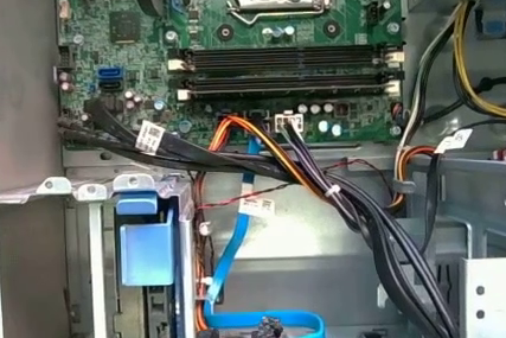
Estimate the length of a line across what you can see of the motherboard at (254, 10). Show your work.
Actual size ≈ 24.2 cm
Edge pixels: (58, 10), (401, 10)
Size in the image = 401 - 58 = 343 px
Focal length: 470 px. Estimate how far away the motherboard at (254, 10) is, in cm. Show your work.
Distance from the camera = focal length * actual size / size in the image = 470 * 24.2 / 343 = 33.2 cm
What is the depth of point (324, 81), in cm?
32.5
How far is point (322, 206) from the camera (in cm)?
35.5
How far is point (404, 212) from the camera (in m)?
0.338
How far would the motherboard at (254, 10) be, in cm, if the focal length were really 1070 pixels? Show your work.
Distance from the camera = focal length * actual size / size in the image = 1070 * 24.2 / 343 = 75.5 cm
